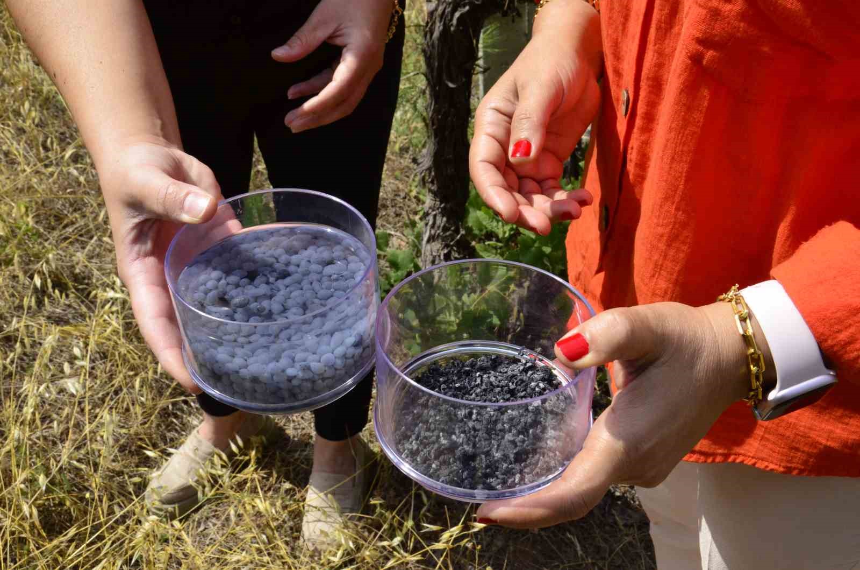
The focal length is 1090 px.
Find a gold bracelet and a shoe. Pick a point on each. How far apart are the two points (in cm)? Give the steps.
Gold bracelet: pixel (750, 344), depth ~ 54.9 cm
Shoe: pixel (189, 464), depth ~ 99.5 cm
Offset across the image ~ 40.2 cm
Depth offset = 99.5 - 54.9 = 44.6 cm
Distance = sqrt(offset across the image**2 + depth offset**2) = sqrt(40.2**2 + 44.6**2) = 60.0 cm
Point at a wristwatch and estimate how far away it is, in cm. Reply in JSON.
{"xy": [787, 352], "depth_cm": 53.4}
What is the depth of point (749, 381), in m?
0.56
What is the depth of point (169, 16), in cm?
73.0
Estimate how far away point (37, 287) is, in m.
1.16
